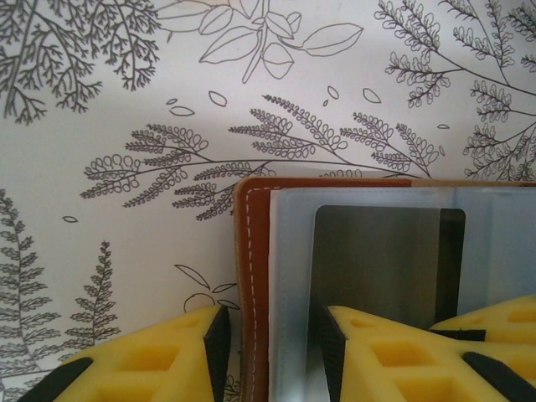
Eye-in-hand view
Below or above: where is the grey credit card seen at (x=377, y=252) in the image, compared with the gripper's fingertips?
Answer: The grey credit card seen at (x=377, y=252) appears above the gripper's fingertips in the image.
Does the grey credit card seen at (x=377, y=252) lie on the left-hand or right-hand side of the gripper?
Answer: Right, I think.
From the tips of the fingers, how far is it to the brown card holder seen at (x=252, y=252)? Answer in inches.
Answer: 0.9 in, roughly.
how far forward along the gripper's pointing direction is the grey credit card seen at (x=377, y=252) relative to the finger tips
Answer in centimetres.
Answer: 1.1 cm in the pointing direction.
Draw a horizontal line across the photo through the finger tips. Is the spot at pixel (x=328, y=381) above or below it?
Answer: The spot at pixel (x=328, y=381) appears below the finger tips in the photo.
